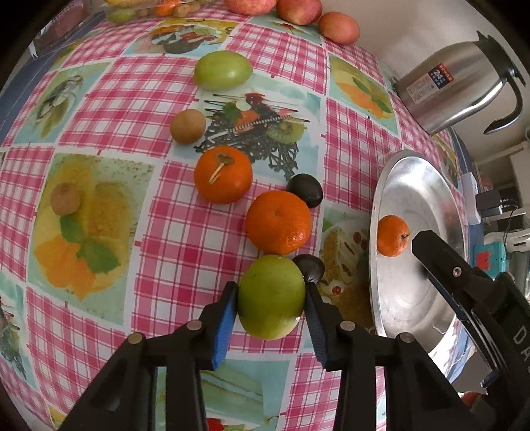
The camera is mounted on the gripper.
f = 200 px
1. How far into the scene is the green fruit located at (271, 296), counting from the camera?
A. 52mm
B. 98mm
B
2. open gripper how much for the green fruit located at (271, 296)?
A. 36mm
B. 75mm
C. 17mm
A
3. Please report the distance between the lens and the dark plum located at (310, 268).
A. 688mm
B. 393mm
C. 128mm
D. 225mm
C
